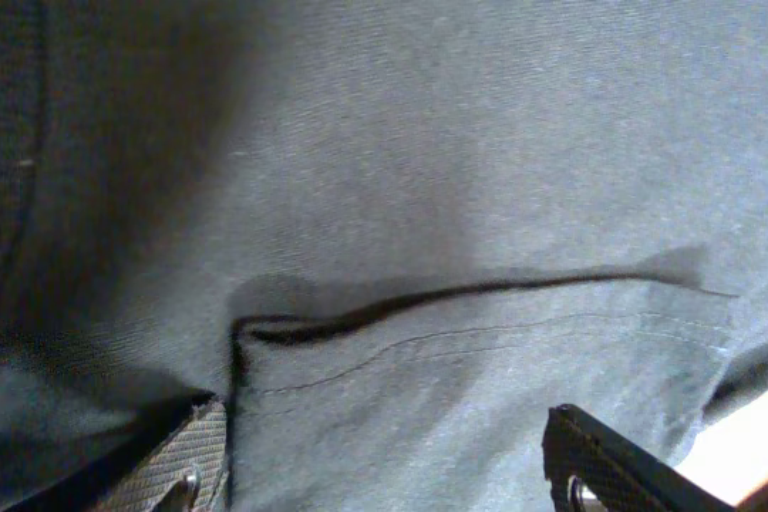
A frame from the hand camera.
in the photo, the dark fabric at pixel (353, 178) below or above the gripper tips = above
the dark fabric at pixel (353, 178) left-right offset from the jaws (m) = 0.005 left
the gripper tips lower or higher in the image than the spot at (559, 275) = lower
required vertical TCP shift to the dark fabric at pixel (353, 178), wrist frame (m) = 0.048 up
